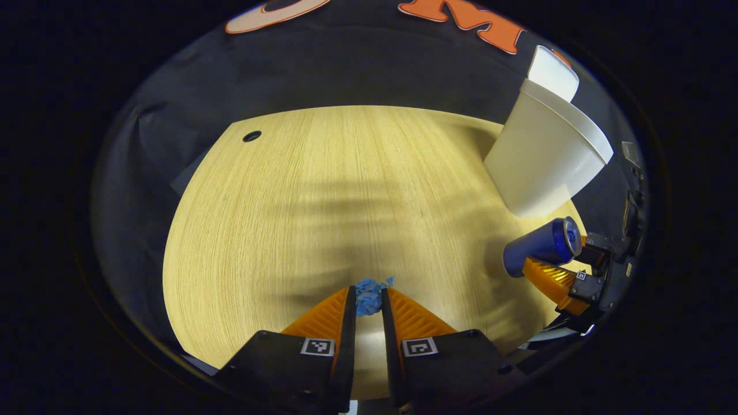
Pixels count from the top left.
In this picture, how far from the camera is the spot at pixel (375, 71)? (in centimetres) Roughly 27.6 centimetres
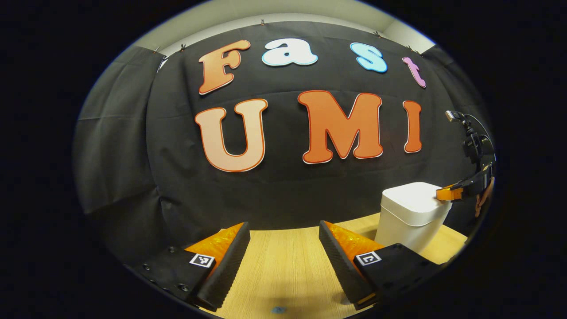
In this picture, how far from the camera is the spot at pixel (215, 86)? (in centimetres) Roughly 52.2 centimetres
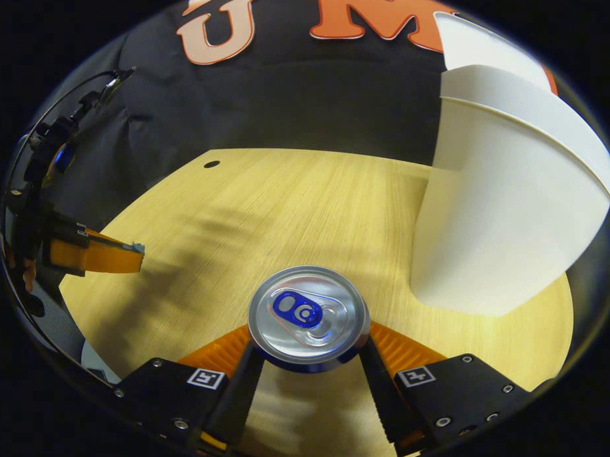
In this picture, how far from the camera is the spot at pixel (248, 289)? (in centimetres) Roughly 21.7 centimetres
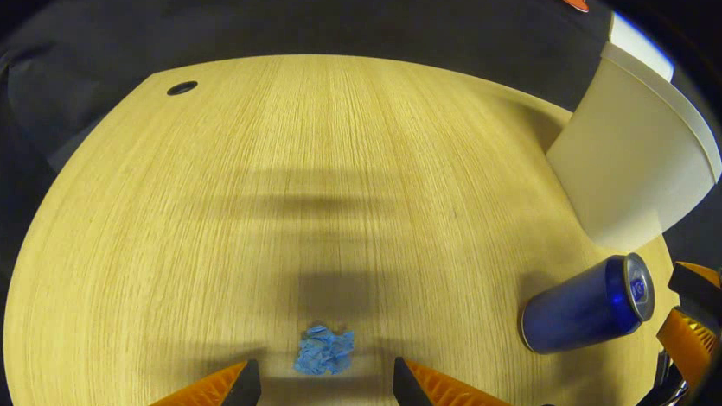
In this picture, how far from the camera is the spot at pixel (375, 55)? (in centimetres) Roughly 46.6 centimetres
